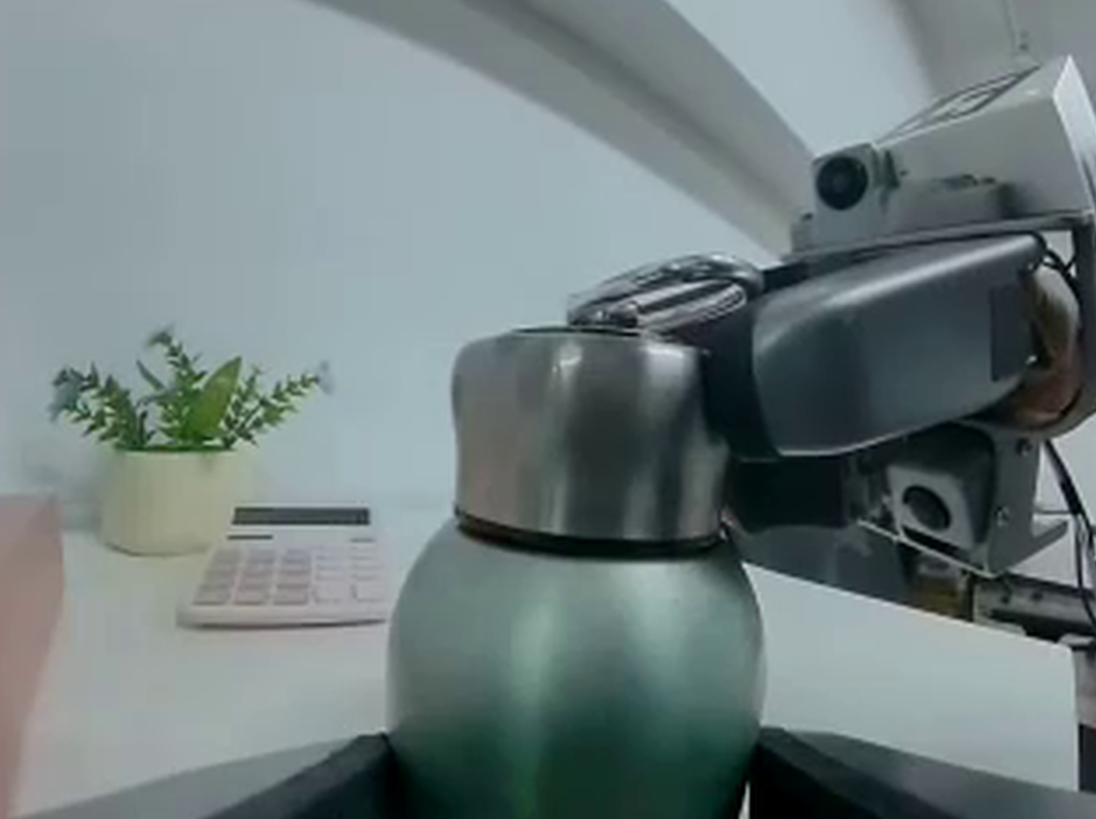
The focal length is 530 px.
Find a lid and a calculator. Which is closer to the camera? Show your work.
Lid: pixel (586, 439), depth ~ 6.8 cm
Calculator: pixel (292, 565), depth ~ 30.3 cm
Compare the depths: 6.8 < 30.3
Closer to the camera: lid
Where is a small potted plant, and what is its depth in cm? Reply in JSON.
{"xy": [183, 463], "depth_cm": 35.0}
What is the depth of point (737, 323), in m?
0.072
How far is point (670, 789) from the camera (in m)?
0.067
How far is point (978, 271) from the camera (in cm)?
7.6
